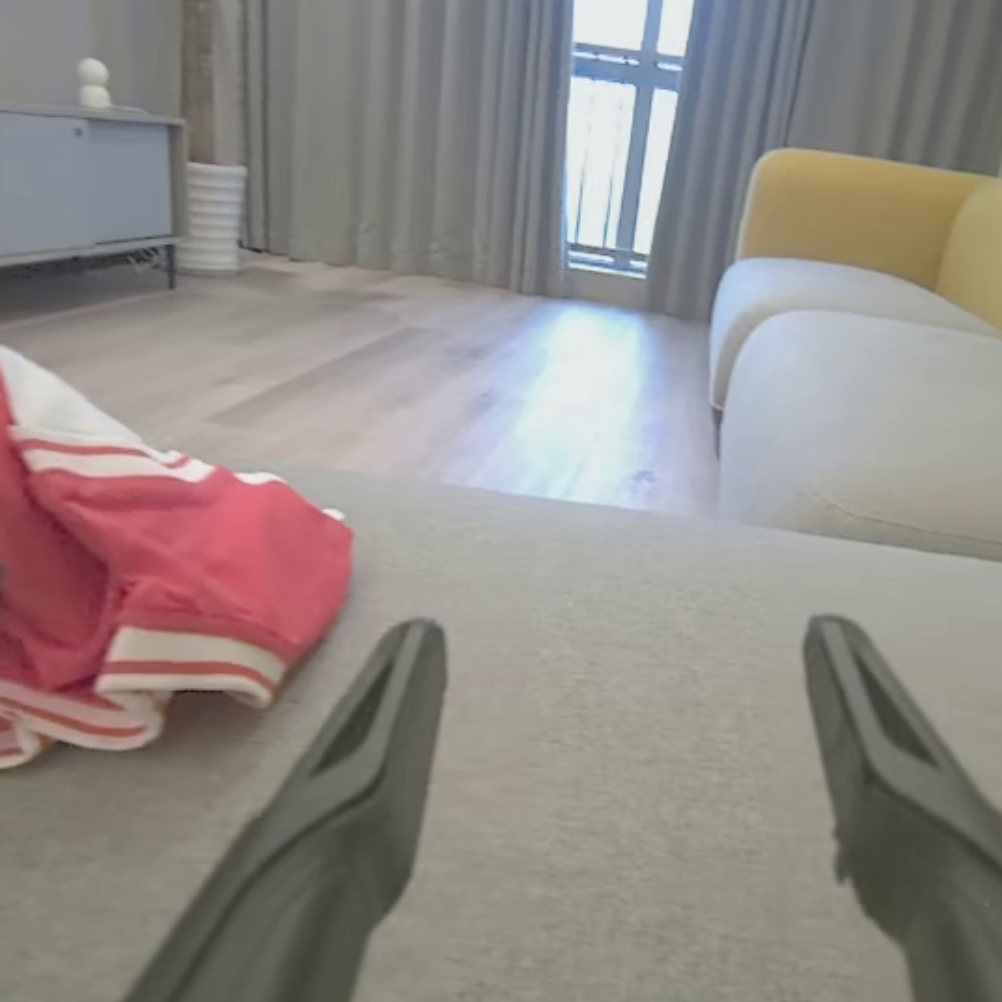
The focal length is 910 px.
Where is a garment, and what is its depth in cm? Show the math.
Location: (75, 577)
Edge pixels: (1, 767), (154, 447)
Size in the image = √((154 - 1)² + (767 - 447)²) = 355 px
Real size ≈ 10.5 cm
Distance = focal length × real size / size in the image = 910 × 10.5 / 355 = 26.9 cm
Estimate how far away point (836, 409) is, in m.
0.939
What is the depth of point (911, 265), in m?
2.731
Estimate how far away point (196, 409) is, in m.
1.788
